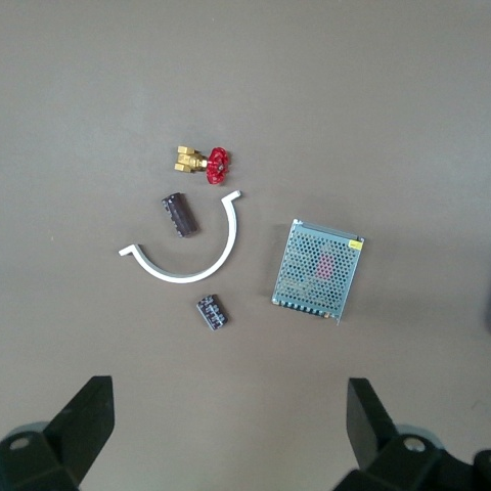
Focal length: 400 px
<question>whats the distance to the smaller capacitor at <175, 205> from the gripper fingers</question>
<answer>Looks like 43.4 centimeters.</answer>
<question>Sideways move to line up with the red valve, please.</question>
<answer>Looks like 4.0 centimeters to the left.</answer>
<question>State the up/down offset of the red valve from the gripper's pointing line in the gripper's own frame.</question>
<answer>14.9 centimeters up in the wrist view.</answer>
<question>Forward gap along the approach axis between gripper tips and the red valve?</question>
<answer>Estimated 38.9 centimeters.</answer>
